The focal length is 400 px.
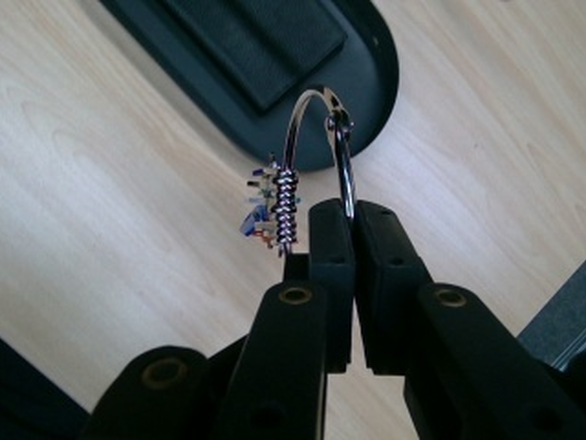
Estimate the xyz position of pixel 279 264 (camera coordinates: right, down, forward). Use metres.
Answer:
(-0.011, 0.037, 0.333)

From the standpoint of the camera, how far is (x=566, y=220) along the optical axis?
360mm

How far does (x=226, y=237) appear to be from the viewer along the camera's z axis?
1.077 ft

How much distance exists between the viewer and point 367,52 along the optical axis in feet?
1.083

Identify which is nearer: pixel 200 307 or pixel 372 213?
pixel 372 213

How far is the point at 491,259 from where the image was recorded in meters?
0.354

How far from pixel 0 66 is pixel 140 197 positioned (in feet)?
0.451

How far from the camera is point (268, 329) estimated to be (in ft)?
0.216

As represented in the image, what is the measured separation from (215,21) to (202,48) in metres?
0.025

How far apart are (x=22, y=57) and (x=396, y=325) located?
350 mm

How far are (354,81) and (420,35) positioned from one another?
0.243 feet

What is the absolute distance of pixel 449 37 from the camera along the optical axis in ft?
1.120

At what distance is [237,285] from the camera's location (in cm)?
33.0

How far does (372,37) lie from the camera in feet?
1.081

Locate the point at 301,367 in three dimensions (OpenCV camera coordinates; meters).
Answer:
(0.001, 0.021, 0.057)

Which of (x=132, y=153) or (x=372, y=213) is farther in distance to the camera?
(x=132, y=153)

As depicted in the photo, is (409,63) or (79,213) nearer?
(79,213)
